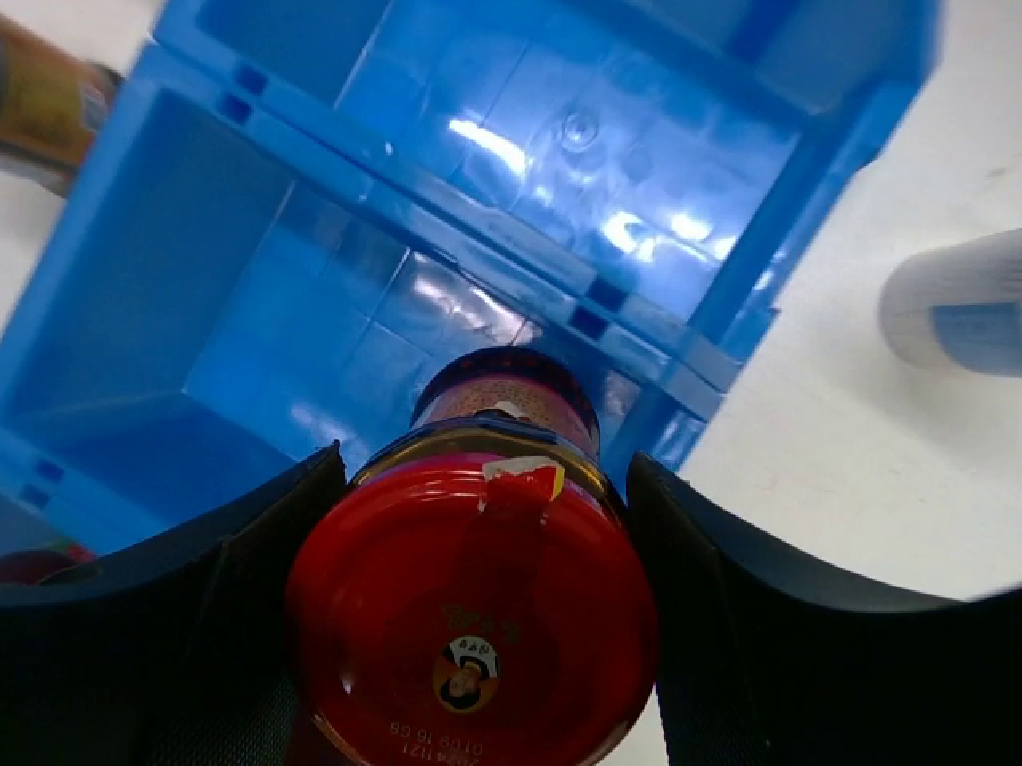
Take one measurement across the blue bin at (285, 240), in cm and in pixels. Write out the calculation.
Actual size: about 27.7 cm
Edge pixels: (34, 276), (786, 276)
Apparent size = 786 - 34 = 752 px
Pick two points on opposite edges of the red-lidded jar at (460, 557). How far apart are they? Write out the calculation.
Actual size: about 5.3 cm
Edge pixels: (299, 557), (636, 557)
Apparent size = 636 - 299 = 337 px
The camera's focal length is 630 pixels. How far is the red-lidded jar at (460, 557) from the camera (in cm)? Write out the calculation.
Distance from the camera = focal length * actual size / apparent size = 630 * 5.3 / 337 = 9.9 cm
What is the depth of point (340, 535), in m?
0.096
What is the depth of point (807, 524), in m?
0.315
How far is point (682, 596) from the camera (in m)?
0.097
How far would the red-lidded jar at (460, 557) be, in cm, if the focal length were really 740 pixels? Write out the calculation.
Distance from the camera = focal length * actual size / apparent size = 740 * 5.3 / 337 = 11.6 cm
